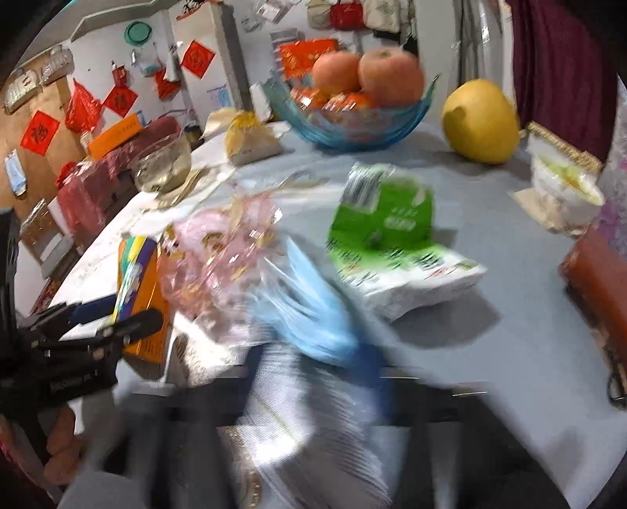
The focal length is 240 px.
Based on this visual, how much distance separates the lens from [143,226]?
10.69 inches

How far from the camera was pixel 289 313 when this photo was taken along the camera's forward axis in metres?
0.12

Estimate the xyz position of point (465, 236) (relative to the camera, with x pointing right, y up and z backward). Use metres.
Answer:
(0.129, 0.026, -0.178)

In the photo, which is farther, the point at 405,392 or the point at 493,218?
the point at 493,218

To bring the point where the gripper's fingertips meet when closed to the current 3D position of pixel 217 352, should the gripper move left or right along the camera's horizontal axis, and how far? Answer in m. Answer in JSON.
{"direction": "left", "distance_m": 0.065}

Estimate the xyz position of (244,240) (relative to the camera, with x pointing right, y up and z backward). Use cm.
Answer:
(-4.2, 1.6, -13.9)

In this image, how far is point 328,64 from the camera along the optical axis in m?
0.24

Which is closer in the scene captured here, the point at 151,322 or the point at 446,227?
the point at 151,322

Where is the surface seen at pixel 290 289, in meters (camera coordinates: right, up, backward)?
(-0.013, -0.011, -0.121)

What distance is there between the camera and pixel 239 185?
0.29m

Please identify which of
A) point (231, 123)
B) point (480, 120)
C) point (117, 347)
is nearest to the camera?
point (117, 347)

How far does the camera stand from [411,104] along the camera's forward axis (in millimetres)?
225

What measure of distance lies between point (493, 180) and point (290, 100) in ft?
0.98

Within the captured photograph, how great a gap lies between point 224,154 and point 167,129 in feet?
4.78

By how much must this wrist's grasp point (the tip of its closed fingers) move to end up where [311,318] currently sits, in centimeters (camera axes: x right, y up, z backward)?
(-0.3, 1.2, 1.8)

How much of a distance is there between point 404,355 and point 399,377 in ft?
0.18

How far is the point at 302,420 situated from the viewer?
0.11m

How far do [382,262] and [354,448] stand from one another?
0.11 m

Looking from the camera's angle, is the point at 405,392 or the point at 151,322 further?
the point at 151,322

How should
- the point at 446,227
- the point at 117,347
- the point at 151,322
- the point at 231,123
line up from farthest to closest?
the point at 231,123, the point at 446,227, the point at 151,322, the point at 117,347

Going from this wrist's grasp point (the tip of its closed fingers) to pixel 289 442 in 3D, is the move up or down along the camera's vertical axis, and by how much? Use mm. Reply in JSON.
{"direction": "down", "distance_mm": 54}

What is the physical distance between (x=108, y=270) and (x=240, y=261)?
0.766 ft

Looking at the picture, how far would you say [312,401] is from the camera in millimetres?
115

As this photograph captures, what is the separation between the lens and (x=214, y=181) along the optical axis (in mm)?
315

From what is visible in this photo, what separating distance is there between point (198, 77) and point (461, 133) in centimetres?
246.6

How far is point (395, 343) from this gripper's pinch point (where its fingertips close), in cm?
4.6

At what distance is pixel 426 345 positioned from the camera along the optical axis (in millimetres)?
125
